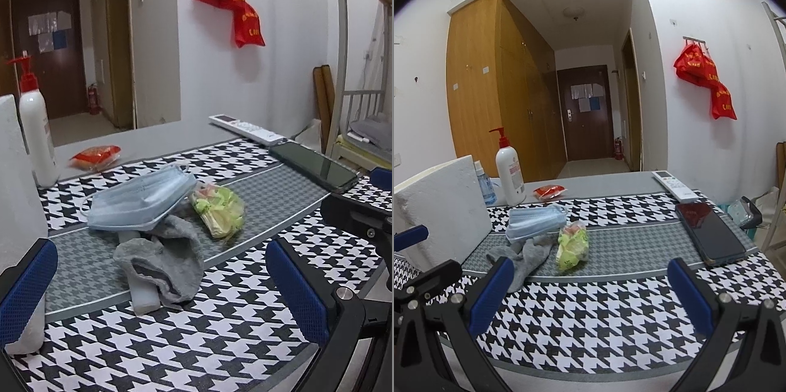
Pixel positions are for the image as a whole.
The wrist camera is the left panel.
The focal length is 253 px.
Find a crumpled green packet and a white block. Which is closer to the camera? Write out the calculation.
Crumpled green packet: at (218, 208), depth ≈ 25.4 cm
White block: at (144, 298), depth ≈ 18.4 cm
Depths: 18.4 < 25.4
Closer to the camera: white block
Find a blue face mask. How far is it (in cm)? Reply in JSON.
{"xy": [140, 202], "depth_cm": 22.6}
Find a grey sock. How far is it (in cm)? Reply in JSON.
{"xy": [162, 262], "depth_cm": 21.1}
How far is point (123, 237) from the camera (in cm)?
25.4
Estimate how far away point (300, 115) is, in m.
1.94
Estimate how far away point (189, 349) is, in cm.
14.8
